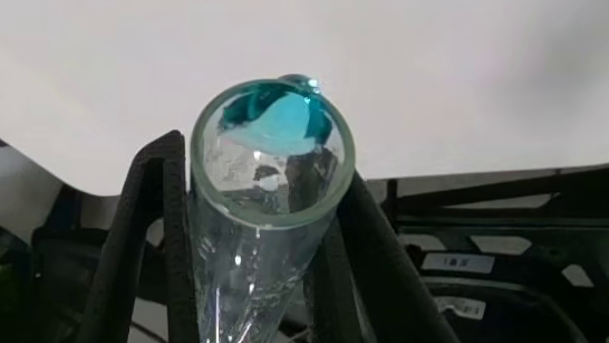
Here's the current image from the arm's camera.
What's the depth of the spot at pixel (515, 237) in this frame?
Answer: 37 centimetres.
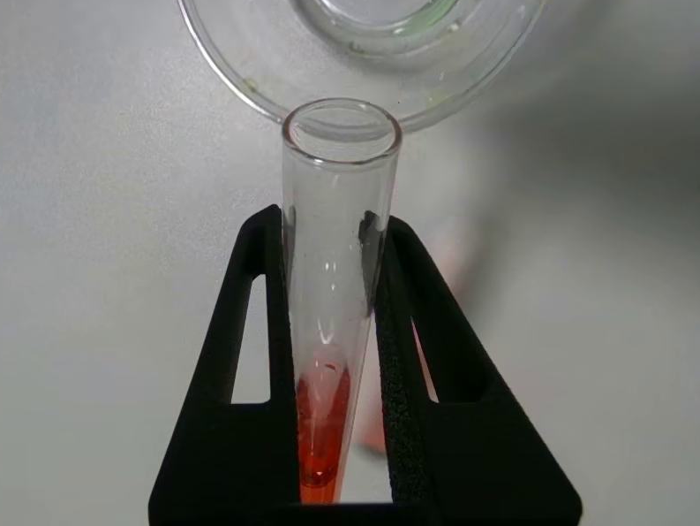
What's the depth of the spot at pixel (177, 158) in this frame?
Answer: 20 centimetres.
